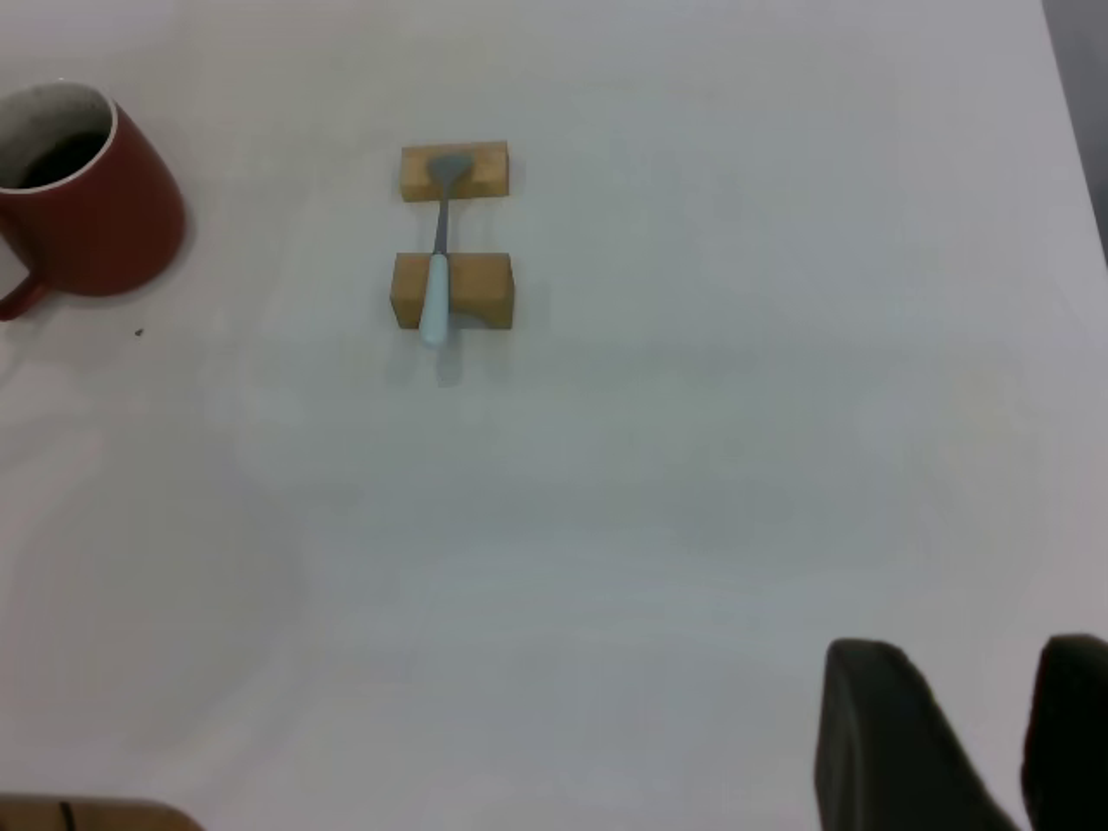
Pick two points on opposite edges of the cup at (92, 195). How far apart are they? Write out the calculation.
True span ≈ 10.8 cm
Opposite edges: (92, 87), (92, 295)
Span in the image = 295 - 87 = 208 px
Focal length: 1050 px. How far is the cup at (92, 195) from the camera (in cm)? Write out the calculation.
Distance = focal length × true span / span in the image = 1050 × 10.8 / 208 = 54.5 cm
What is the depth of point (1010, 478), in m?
0.50
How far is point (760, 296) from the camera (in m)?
0.56
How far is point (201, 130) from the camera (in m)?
0.64
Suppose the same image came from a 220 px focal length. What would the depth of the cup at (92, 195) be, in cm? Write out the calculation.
Distance = focal length × true span / span in the image = 220 × 10.8 / 208 = 11.4 cm
